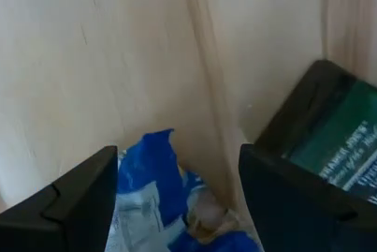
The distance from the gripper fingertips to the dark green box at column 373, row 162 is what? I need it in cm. 8.5 centimetres
